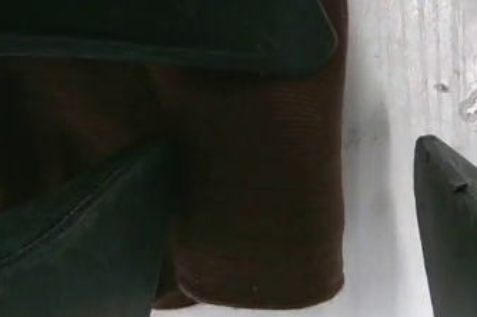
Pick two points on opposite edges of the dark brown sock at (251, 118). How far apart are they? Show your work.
Physical size ≈ 4.1 cm
Endpoints: (168, 118), (341, 120)
Apparent size = sqrt((341 - 168)^2 + (120 - 118)^2) = 173 px
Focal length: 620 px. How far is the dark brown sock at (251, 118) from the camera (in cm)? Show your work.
Distance = focal length * physical size / apparent size = 620 * 4.1 / 173 = 14.7 cm
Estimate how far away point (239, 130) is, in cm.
14.3
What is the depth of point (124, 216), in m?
0.11
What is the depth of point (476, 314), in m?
0.09
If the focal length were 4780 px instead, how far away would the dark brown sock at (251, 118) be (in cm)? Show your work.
Distance = focal length * physical size / apparent size = 4780 * 4.1 / 173 = 113.3 cm
